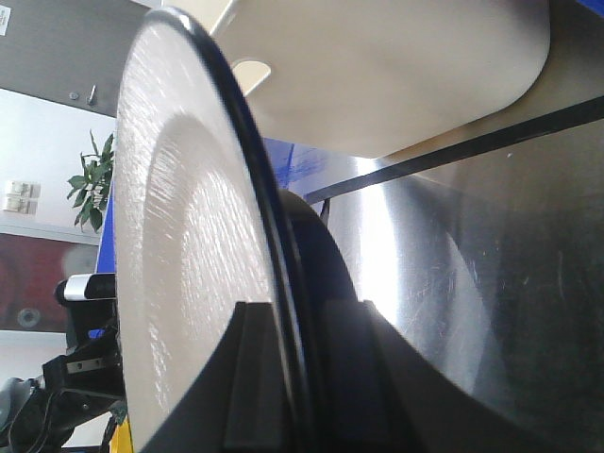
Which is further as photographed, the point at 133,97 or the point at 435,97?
the point at 435,97

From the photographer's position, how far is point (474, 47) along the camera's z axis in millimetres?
253

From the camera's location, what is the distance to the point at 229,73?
10.5cm

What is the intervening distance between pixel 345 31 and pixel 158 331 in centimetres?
17.5

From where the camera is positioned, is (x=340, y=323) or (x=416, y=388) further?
(x=340, y=323)

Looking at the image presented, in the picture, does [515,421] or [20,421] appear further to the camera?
[20,421]

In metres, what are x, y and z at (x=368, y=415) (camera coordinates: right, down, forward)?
(0.011, 0.034, 0.078)

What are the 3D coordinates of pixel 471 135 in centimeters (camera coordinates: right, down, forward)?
(11.8, -5.3, 32.7)

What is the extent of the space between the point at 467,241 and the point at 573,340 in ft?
0.305

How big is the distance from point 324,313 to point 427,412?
1.33 inches

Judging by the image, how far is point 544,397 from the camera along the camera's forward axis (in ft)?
0.809

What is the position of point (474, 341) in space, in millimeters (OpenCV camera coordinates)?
(107, 81, 292)

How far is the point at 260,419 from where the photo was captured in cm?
7.5

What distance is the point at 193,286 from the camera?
0.696ft

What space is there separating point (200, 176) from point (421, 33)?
0.438ft

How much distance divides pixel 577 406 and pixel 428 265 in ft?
0.436

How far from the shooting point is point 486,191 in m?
0.307

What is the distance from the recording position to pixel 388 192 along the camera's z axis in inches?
15.65

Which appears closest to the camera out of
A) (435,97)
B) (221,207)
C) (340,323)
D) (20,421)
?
(340,323)

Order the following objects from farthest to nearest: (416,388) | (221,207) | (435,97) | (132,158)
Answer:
(435,97), (132,158), (221,207), (416,388)

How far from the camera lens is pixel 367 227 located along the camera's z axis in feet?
1.345

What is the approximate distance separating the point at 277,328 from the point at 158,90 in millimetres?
128

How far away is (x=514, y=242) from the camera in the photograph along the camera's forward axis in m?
0.283
